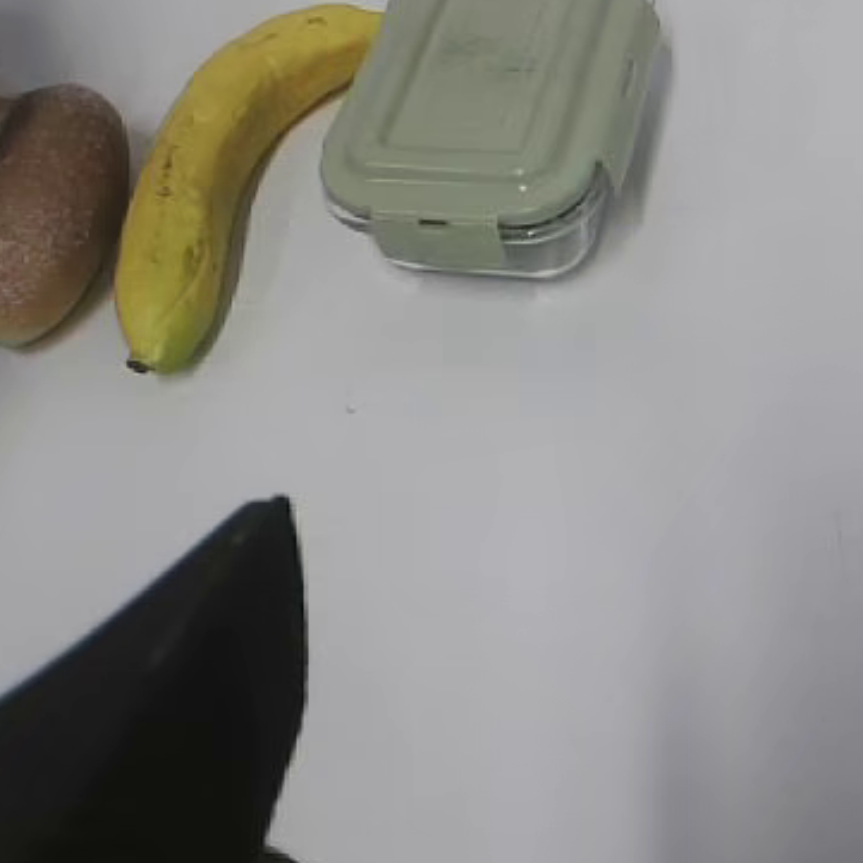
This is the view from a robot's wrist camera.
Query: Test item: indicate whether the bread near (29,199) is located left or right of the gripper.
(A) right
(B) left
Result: B
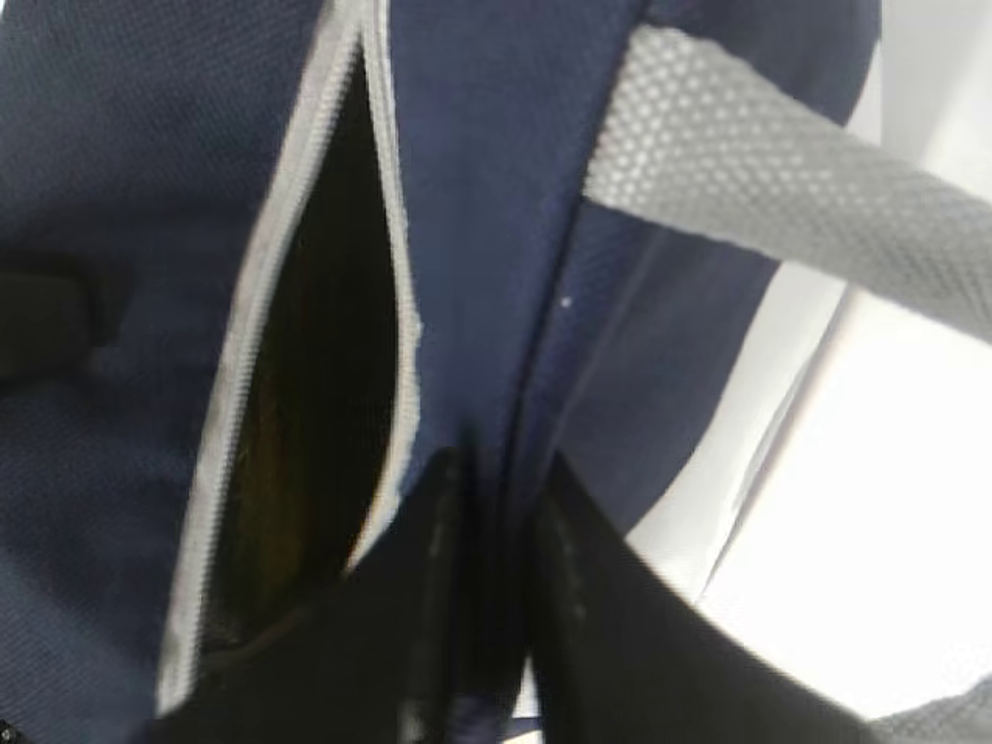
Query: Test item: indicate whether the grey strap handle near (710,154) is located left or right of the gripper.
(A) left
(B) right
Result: B
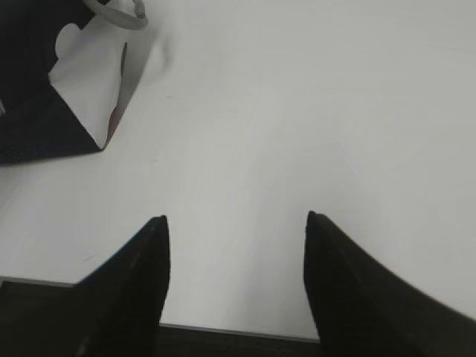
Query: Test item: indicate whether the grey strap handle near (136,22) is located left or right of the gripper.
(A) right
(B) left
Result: B
